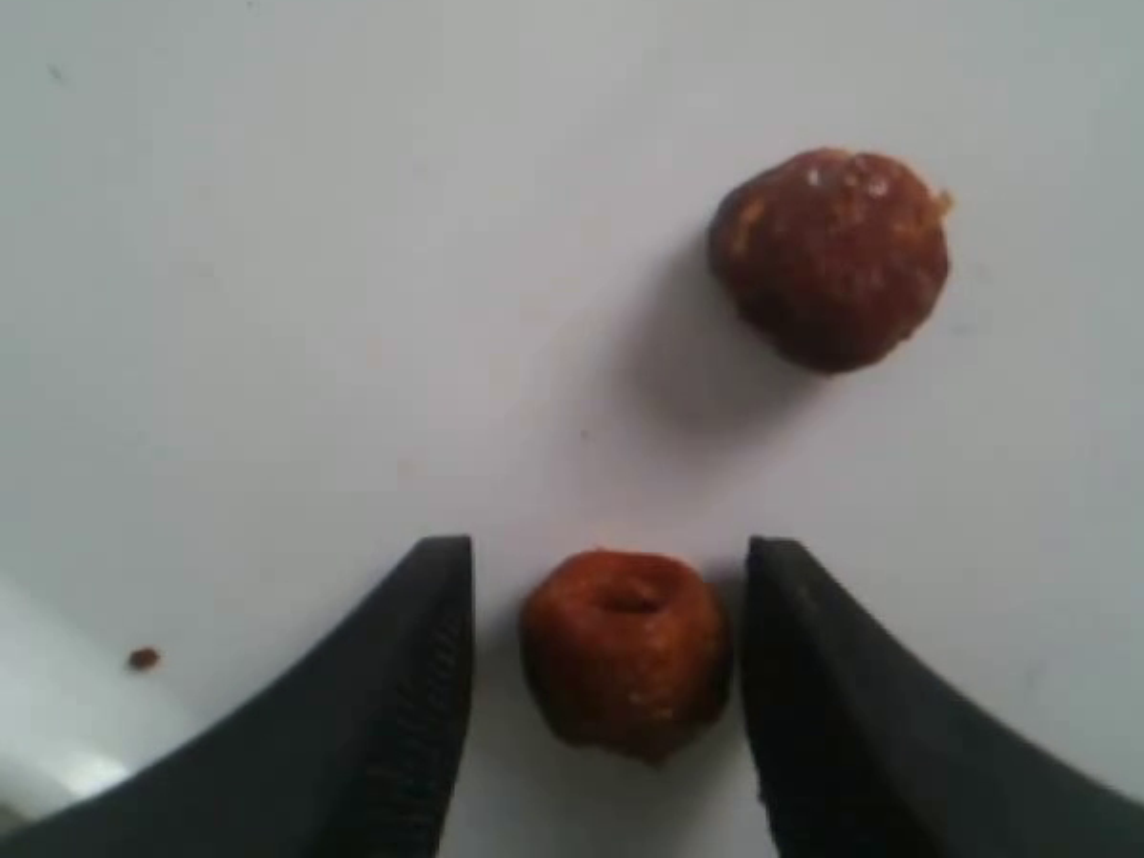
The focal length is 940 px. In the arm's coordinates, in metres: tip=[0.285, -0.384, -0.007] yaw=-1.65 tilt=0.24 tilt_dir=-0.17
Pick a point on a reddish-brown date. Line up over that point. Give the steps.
Reddish-brown date: pixel (629, 654)
Going straight down, the gripper lands at: (620, 606)
Offset right in the picture ≈ 0.001 m
Offset up in the picture ≈ -0.001 m
Picture right, in the arm's axes = (cos(yaw), sin(yaw)) = (cos(-1.65), sin(-1.65)) = (-0.079, -0.997)
Picture up, in the arm's axes = (-sin(yaw), cos(yaw)) = (0.997, -0.079)
Move = offset right · picture right + offset up · picture up = 0.001 · (-0.079, -0.997) + (-0.001) · (0.997, -0.079) = (-0.001, -0.001) m
Goal = tip + move = (0.285, -0.384) + (-0.001, -0.001) = (0.284, -0.385) m
Length of the move = √((-0.001)² + (-0.001)²) = 0.001 m
Lined up before moving (within 0.02 m)? 0.001 < 0.02, so yes
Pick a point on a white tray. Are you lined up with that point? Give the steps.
White tray: pixel (289, 228)
Going straight down, the gripper lands at: (620, 606)
Offset right in the picture ≈ -0.044 m
Offset up in the picture ≈ 0.048 m
Picture right, in the arm's axes = (cos(yaw), sin(yaw)) = (cos(-1.65), sin(-1.65)) = (-0.079, -0.997)
Picture up, in the arm's axes = (-sin(yaw), cos(yaw)) = (0.997, -0.079)
Move = offset right · picture right + offset up · picture up = -0.044 · (-0.079, -0.997) + 0.048 · (0.997, -0.079) = (0.051, 0.040) m
Goal = tip + move = (0.285, -0.384) + (0.051, 0.040) = (0.336, -0.344) m
Length of the move = √(0.051² + 0.040²) = 0.065 m
Lined up (within 0.02 m)? 0.065 ≥ 0.02, so no
